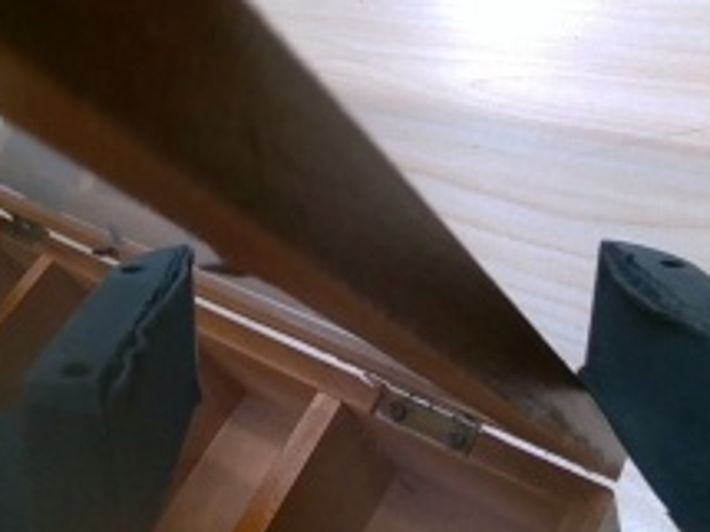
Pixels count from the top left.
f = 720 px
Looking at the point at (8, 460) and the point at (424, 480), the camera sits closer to the point at (8, 460).
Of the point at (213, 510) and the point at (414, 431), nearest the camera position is the point at (414, 431).
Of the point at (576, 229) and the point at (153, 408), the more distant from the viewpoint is the point at (576, 229).
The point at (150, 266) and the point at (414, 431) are 91 millimetres apart.
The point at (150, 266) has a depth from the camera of 95 millimetres.
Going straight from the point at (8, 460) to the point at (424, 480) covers 151 millimetres.
